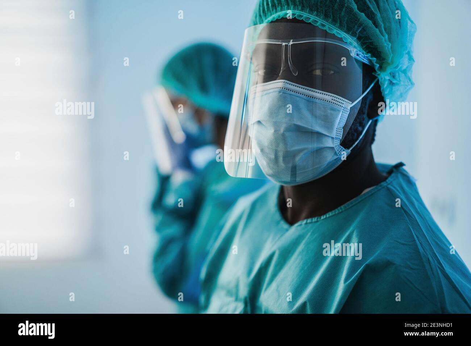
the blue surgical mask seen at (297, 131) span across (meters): 0.16
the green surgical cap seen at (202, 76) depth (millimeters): 1148
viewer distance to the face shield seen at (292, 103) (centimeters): 71
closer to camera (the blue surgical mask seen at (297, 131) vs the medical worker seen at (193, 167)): blue surgical mask
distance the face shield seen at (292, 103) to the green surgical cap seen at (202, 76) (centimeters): 48
